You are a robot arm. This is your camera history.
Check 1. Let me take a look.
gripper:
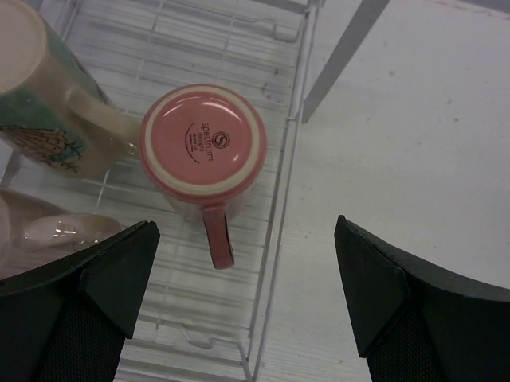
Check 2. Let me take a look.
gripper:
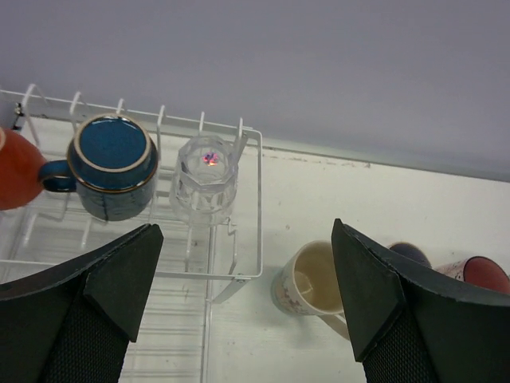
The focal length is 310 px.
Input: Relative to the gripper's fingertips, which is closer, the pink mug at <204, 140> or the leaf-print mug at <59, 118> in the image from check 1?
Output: The pink mug.
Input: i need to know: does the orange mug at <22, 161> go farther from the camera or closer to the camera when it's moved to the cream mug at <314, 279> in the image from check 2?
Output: Farther.
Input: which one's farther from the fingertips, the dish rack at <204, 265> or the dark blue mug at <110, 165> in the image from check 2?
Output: The dish rack.
